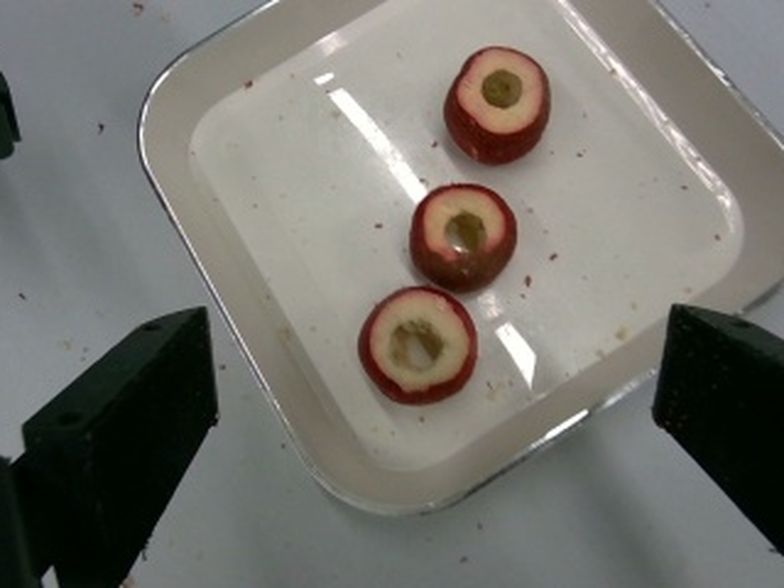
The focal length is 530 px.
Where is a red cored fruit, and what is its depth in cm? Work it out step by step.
Location: (417, 336)
Edges: (358, 345), (476, 345)
Size in the image = 476 - 358 = 118 px
Physical size: about 3.0 cm
Distance = focal length * physical size / size in the image = 530 * 3.0 / 118 = 13.5 cm
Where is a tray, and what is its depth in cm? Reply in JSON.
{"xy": [297, 150], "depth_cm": 16.9}
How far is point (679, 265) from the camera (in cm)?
15.1
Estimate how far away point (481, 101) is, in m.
0.145
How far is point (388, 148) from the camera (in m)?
0.166
